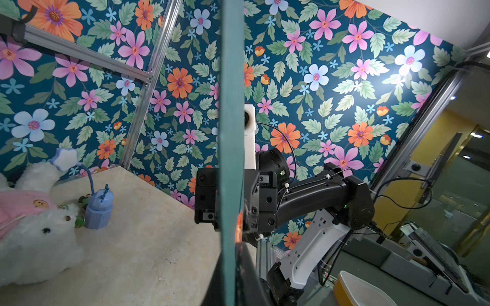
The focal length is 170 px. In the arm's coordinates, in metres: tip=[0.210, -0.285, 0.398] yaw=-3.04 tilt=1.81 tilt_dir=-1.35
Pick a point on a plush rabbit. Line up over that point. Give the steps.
Plush rabbit: pixel (39, 249)
Where the gripper would land: below the picture
Offset right in the picture ≈ -0.263 m
Offset up in the picture ≈ 0.184 m
Picture right, in the arm's axes = (cos(yaw), sin(yaw)) = (cos(-3.04), sin(-3.04)) = (-0.995, -0.101)
Picture up, in the arm's axes = (-sin(yaw), cos(yaw)) = (0.101, -0.995)
Move = offset right * picture right + offset up * picture up = -0.263 * (-0.995, -0.101) + 0.184 * (0.101, -0.995) = (0.280, -0.157) m
New position = tip + move = (0.210, -0.285) + (0.280, -0.157) = (0.490, -0.442) m
Distance to move = sqrt(0.280^2 + (-0.157)^2) = 0.321 m
Lined up already (within 0.02 m)? 0.321 >= 0.02, so no
